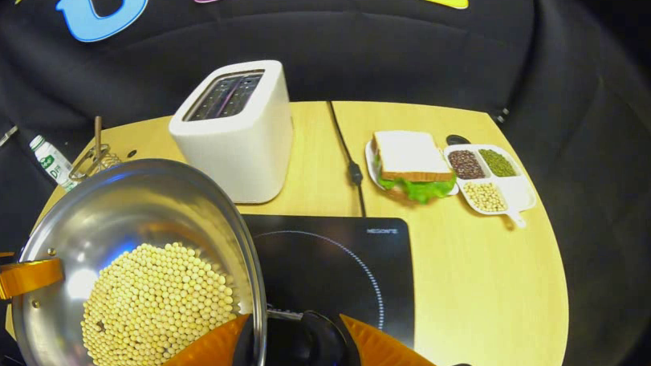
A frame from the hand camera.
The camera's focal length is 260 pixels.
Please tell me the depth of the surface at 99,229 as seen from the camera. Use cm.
17.8 centimeters

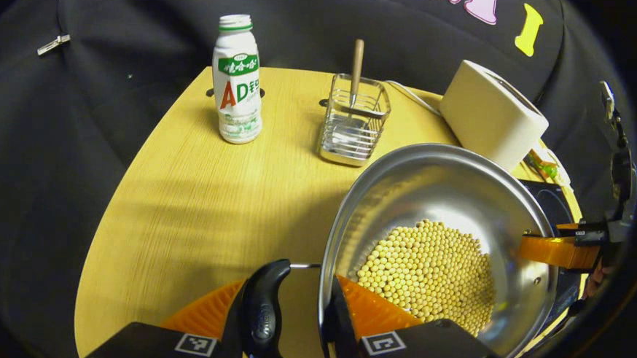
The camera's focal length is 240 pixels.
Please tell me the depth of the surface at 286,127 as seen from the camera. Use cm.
34.5 centimeters

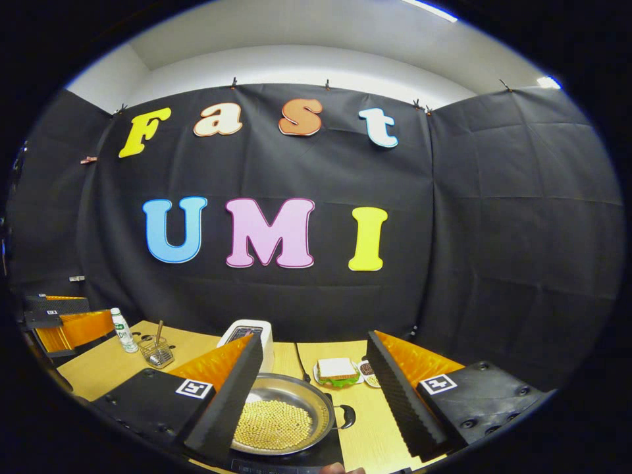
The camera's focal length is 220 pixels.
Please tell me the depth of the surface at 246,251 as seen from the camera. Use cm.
88.7 centimeters

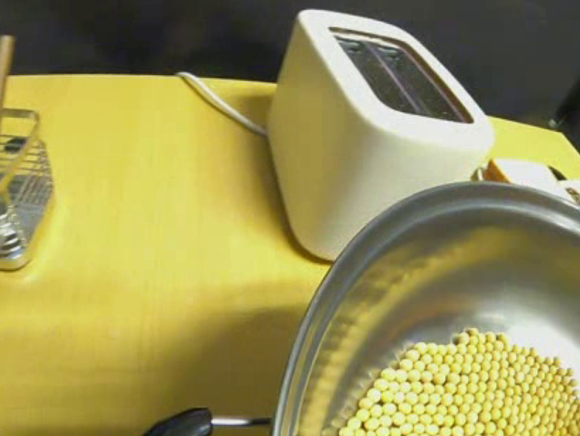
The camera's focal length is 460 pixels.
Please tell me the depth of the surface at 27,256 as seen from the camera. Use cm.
30.5 centimeters

